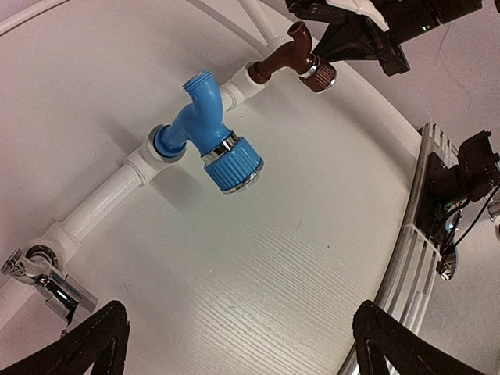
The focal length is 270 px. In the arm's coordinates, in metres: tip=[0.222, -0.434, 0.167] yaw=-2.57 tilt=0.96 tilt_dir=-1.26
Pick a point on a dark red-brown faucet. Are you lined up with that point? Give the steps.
Dark red-brown faucet: pixel (316, 73)
Where the gripper would land, going straight down: (185, 310)
Error right in the picture ≈ 0.099 m
Error up in the picture ≈ 0.230 m
Picture right, in the arm's axes = (cos(yaw), sin(yaw)) = (cos(-2.57), sin(-2.57)) = (-0.841, -0.541)
Picture up, in the arm's axes = (-sin(yaw), cos(yaw)) = (0.541, -0.841)
Move = error right × picture right + error up × picture up = 0.099 × (-0.841, -0.541) + 0.230 × (0.541, -0.841) = (0.041, -0.247) m
New position = tip + move = (0.222, -0.434) + (0.041, -0.247) = (0.263, -0.681) m
Length of the move = √(0.041² + (-0.247)²) = 0.250 m
Lined up (within 0.02 m)? 0.250 ≥ 0.02, so no
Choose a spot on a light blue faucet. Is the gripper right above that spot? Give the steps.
Light blue faucet: pixel (233, 164)
Where the gripper would land, going straight down: (185, 310)
Error right in the picture ≈ 0.009 m
Error up in the picture ≈ 0.098 m
Picture right, in the arm's axes = (cos(yaw), sin(yaw)) = (cos(-2.57), sin(-2.57)) = (-0.841, -0.541)
Picture up, in the arm's axes = (-sin(yaw), cos(yaw)) = (0.541, -0.841)
Move = error right × picture right + error up × picture up = 0.009 × (-0.841, -0.541) + 0.098 × (0.541, -0.841) = (0.045, -0.087) m
New position = tip + move = (0.222, -0.434) + (0.045, -0.087) = (0.267, -0.521) m
Length of the move = √(0.045² + (-0.087)²) = 0.098 m
Lined up (within 0.02 m)? 0.098 ≥ 0.02, so no
